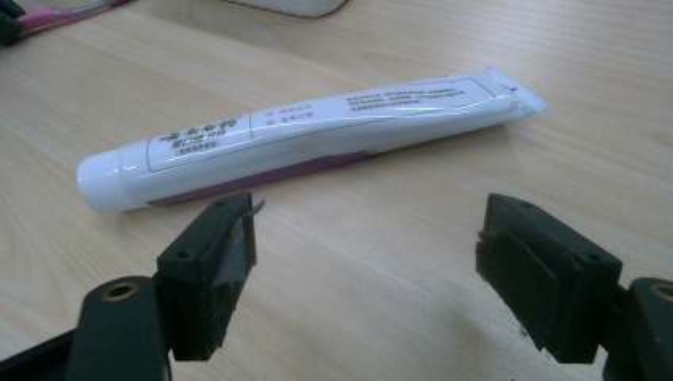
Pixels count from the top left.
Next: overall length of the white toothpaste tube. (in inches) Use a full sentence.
The span of the white toothpaste tube along its longest direction is 7.8 in.
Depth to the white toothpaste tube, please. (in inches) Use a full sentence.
The camera depth at the white toothpaste tube is 5.7 in.
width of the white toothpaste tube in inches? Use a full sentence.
A grasp on the white toothpaste tube requires a jaw opening of about 1.1 in.
